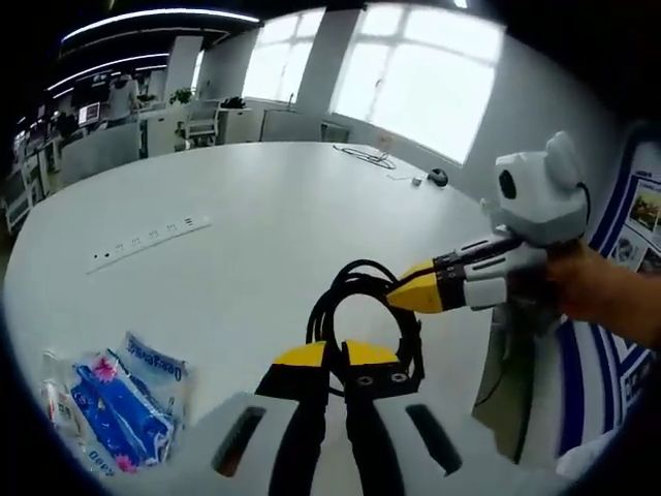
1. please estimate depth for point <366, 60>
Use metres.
1.845 m
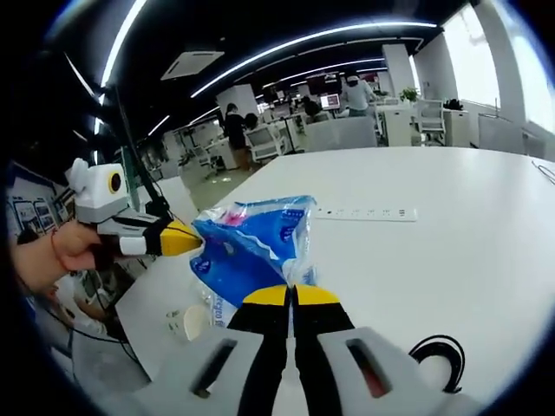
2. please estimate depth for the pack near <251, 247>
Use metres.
0.138 m
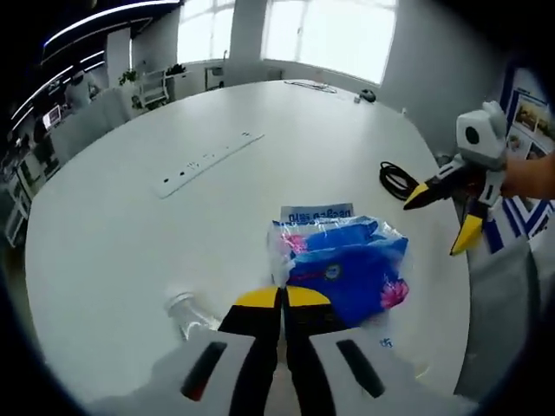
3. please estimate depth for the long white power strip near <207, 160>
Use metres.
0.332 m
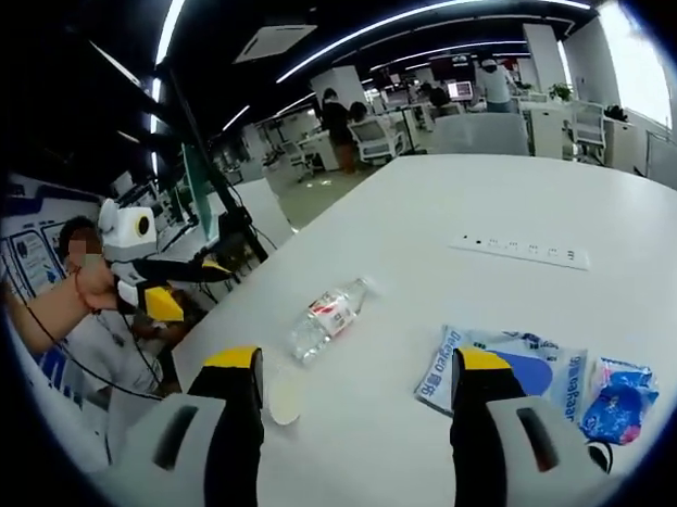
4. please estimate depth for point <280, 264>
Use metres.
0.591 m
